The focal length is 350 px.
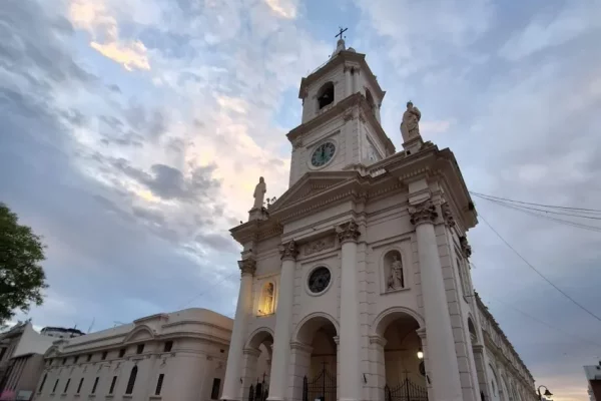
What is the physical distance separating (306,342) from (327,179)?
28.9 ft

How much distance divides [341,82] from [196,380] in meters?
23.9

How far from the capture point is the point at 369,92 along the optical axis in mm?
27609

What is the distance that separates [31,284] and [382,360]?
2295cm

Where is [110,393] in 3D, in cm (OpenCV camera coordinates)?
(-1585, 1610, 2883)

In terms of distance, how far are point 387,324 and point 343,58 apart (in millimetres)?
19952

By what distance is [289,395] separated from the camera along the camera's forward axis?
15961mm

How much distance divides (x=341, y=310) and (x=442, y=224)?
5921 millimetres

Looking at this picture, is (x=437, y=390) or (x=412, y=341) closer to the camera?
(x=437, y=390)

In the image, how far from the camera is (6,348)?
5262 centimetres

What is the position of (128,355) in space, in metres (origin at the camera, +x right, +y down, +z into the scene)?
(-14.44, 13.01, 29.02)

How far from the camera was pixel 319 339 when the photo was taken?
2020 centimetres

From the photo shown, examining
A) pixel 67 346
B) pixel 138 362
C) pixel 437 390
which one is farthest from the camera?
pixel 67 346

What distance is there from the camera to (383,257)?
16594mm

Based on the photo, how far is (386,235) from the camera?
663 inches

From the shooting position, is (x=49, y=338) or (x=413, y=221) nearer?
(x=413, y=221)

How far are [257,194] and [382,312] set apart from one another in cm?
1278

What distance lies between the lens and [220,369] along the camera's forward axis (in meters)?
26.1

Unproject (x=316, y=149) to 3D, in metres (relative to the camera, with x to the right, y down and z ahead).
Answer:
(1.10, -3.59, 24.53)

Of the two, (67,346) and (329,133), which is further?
(67,346)

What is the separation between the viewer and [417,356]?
17266 millimetres

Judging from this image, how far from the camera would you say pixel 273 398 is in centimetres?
1598

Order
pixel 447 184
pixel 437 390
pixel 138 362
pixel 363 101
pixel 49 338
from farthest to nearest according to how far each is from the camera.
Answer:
pixel 49 338, pixel 138 362, pixel 363 101, pixel 447 184, pixel 437 390
